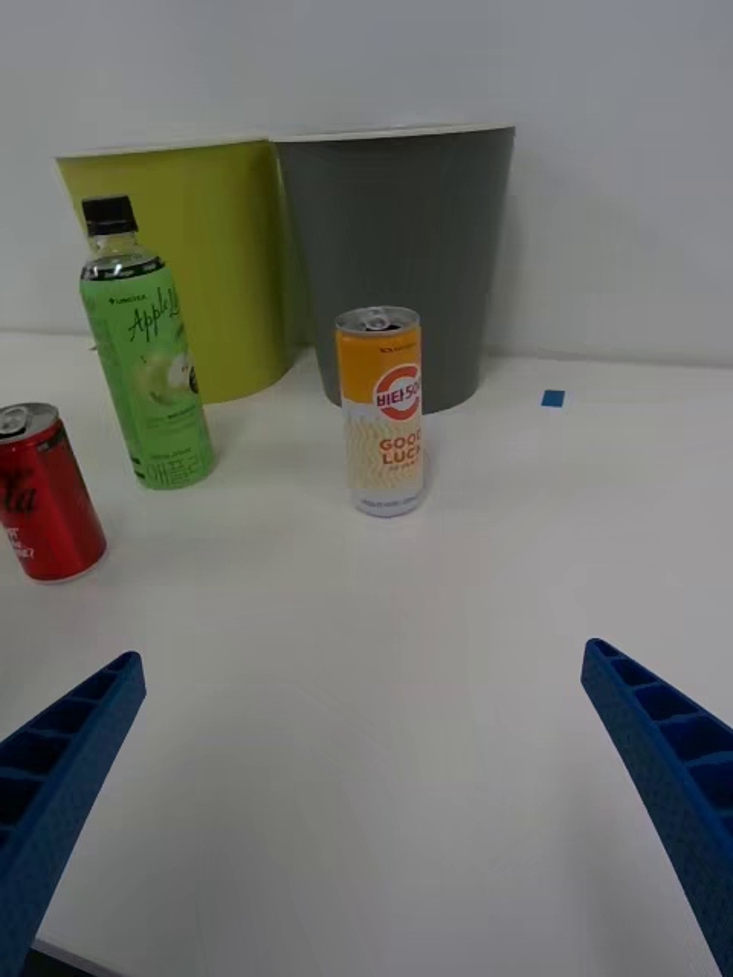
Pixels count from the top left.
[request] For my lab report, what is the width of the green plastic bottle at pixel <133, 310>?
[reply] Approximately 6.0 cm
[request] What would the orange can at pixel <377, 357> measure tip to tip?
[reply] Approximately 14.0 cm
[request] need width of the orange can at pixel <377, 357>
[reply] Approximately 4.9 cm
